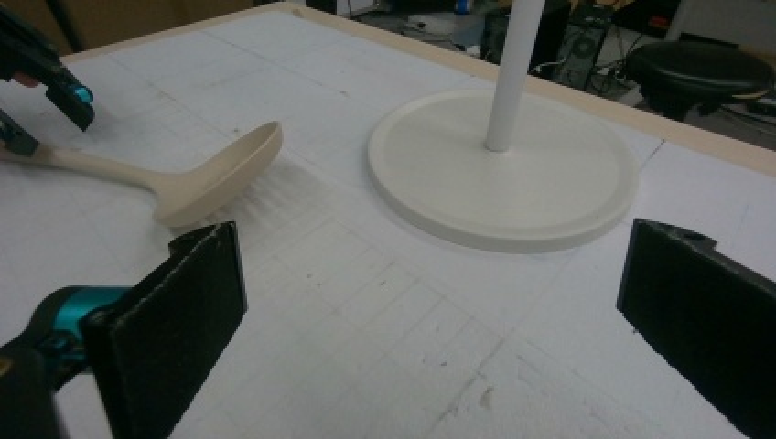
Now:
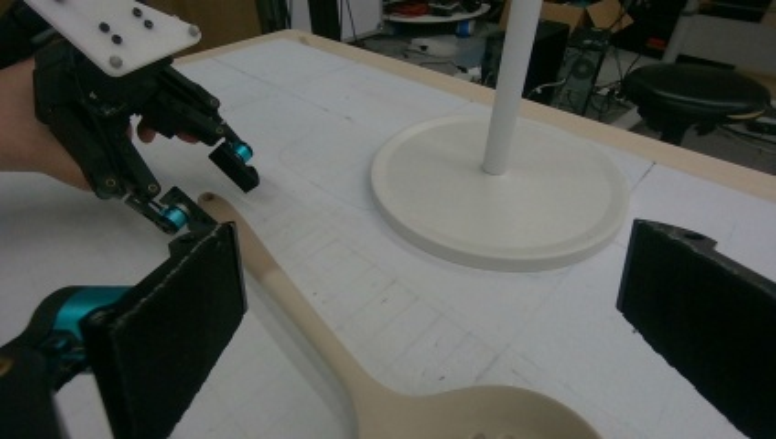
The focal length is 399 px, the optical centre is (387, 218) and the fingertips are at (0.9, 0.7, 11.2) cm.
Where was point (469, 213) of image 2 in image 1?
[471, 191]
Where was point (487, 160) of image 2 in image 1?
[490, 136]
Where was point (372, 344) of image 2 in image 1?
[370, 329]
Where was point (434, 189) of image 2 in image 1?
[435, 166]
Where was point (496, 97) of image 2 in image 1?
[501, 72]
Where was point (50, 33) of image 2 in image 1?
out of view
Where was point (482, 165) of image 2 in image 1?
[485, 142]
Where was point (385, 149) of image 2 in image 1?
[383, 124]
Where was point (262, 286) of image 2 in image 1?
[254, 267]
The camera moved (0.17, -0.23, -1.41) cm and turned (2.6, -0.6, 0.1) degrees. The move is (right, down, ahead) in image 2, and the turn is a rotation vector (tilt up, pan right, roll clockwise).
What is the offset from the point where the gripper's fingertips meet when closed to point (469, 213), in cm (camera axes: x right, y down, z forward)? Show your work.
Same point in image 1: (471, 191)
Lens distortion: small
Corrected for the turn = (471, 191) rotated by (-2.6, 0.6, -0.1) degrees = (475, 209)
Disparity in x = 475 − 469 = 6 px, too small to triangulate
Depth by eye ≈ 29.2 cm
Right of the camera = (x − centre x) × depth ÷ focal length = (469 − 387) × 29.2 ÷ 399 = 6.0 cm
Down from the camera = (y − centre y) × depth ÷ focal length = (213 − 218) × 29.2 ÷ 399 = -0.4 cm
From the fingertips = (right, down, depth) − fingertips = (6.0, -0.4, 29.2) − (0.9, 0.7, 11.2) = (5.1, -1.1, 18.0) cm
Between the fingers? no
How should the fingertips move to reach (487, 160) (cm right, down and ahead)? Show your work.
Same point in image 1: (490, 136)
Lens distortion: small
Corrected for the turn = (490, 136) rotated by (-2.6, 0.6, -0.1) degrees = (493, 154)
Disparity in x = 493 − 487 = 6 px, too small to triangulate
Depth by eye ≈ 32.4 cm
Right of the camera = (x − centre x) × depth ÷ focal length = (487 − 387) × 32.4 ÷ 399 = 8.1 cm
Down from the camera = (y − centre y) × depth ÷ focal length = (160 − 218) × 32.4 ÷ 399 = -4.7 cm
From the fingertips = (right, down, depth) − fingertips = (8.1, -4.7, 32.4) − (0.9, 0.7, 11.2) = (7.2, -5.4, 21.2) cm
Between the fingers? no
